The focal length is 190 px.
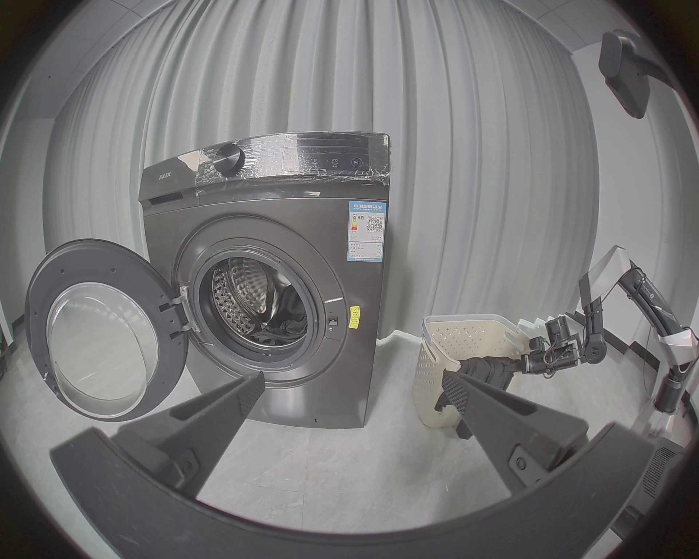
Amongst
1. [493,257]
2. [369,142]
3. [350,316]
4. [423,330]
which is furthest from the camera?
[493,257]

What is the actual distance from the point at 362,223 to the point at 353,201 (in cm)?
4.3

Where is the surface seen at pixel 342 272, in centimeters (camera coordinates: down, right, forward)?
(-1.3, -1.3, 36.8)

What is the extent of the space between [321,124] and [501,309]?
1490 mm

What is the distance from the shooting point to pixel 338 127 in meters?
0.72

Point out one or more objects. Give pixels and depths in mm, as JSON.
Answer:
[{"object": "drum", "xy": [255, 301], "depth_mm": 699}]

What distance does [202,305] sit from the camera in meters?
0.41

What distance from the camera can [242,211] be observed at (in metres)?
0.32

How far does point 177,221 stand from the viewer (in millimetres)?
324

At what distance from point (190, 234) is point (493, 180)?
1.31m

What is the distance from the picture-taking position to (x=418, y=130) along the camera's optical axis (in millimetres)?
765

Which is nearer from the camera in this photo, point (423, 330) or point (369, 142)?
point (369, 142)

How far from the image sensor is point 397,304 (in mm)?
1020

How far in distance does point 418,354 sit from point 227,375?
2.938 feet

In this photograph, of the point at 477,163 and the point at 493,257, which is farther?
the point at 493,257

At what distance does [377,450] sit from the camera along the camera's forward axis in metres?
0.49

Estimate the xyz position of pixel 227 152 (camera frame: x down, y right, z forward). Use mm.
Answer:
(-234, -224, 274)

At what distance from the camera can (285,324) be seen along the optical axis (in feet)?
2.42
